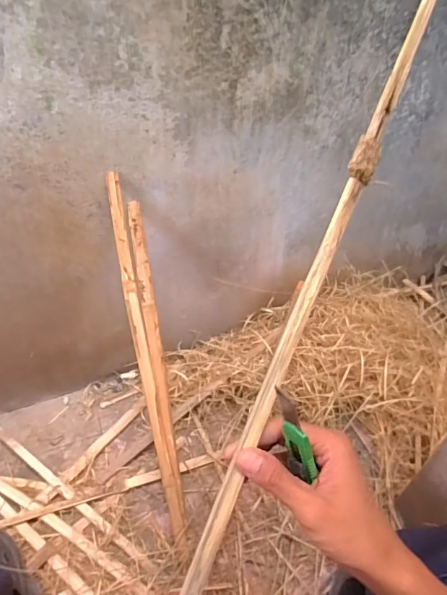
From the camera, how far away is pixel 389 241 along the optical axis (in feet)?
4.17

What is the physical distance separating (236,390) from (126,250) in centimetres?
46.8

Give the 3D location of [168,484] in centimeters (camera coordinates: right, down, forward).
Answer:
(-11.0, 37.4, 86.4)

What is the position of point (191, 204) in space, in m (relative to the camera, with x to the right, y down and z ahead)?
(-0.070, -0.202, 0.935)

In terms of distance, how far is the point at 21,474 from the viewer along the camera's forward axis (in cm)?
100.2

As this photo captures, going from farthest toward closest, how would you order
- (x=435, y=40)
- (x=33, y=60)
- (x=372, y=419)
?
1. (x=372, y=419)
2. (x=435, y=40)
3. (x=33, y=60)

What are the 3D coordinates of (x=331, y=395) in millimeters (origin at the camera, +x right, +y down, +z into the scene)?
(248, 224, 994)

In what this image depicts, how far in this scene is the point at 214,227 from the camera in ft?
3.26

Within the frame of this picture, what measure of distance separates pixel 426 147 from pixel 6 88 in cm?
95.4

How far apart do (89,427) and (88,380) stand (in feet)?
0.43

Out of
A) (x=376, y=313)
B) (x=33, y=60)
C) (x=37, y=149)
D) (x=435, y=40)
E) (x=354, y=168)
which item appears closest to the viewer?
(x=354, y=168)

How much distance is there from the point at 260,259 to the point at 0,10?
72.9 centimetres

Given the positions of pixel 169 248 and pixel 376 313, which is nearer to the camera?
pixel 169 248

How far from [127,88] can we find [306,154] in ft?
1.38

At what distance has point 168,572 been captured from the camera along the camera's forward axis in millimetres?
853

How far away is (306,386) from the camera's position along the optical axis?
100.0cm

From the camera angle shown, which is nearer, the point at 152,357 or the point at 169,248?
the point at 152,357

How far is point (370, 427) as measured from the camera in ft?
3.44

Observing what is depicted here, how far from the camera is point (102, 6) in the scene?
0.64 meters

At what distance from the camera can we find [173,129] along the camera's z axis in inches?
31.87

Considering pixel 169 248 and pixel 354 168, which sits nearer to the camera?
pixel 354 168

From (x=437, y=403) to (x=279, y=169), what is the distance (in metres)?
0.65

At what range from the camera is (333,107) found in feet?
2.98
